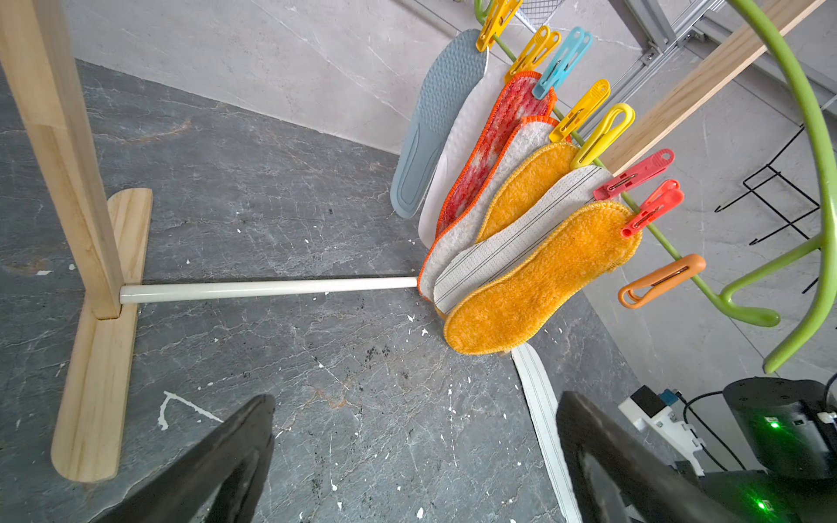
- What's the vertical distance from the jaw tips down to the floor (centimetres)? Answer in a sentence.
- The tool tip's height over the floor is 20 cm.
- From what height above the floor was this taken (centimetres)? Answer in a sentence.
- The camera is 29 cm above the floor.
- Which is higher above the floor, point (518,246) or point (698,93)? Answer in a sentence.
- The one that's higher is point (698,93).
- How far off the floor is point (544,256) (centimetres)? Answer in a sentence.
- Measured up from the floor, point (544,256) is at 18 cm.
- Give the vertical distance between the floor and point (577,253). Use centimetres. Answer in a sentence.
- Relative to the floor, the height of point (577,253) is 20 cm.
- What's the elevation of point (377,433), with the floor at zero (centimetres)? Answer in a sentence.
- Relative to the floor, the height of point (377,433) is 0 cm.
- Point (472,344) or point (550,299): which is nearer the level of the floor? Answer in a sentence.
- Of point (472,344) and point (550,299), point (472,344) is lower.
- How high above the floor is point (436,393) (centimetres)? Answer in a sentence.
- Measured up from the floor, point (436,393) is at 0 cm.
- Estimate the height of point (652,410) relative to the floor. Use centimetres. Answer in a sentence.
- Point (652,410) is 11 cm above the floor.
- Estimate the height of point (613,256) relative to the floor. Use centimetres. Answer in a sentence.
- Measured up from the floor, point (613,256) is at 22 cm.
